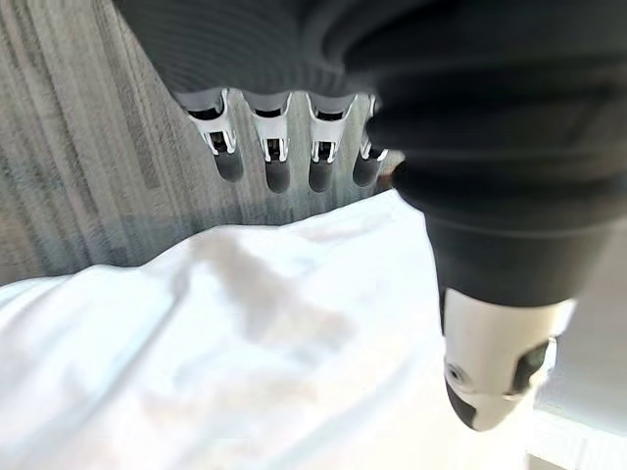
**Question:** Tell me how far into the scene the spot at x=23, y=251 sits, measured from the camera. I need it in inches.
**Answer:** Approximately 20.6 inches

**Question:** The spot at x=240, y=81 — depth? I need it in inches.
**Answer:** Approximately 3.0 inches

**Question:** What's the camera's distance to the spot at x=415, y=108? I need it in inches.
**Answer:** Approximately 2.1 inches

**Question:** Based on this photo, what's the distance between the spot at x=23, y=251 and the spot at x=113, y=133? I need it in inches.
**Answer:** Approximately 10.2 inches

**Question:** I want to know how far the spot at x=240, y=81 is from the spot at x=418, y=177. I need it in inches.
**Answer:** Approximately 2.0 inches

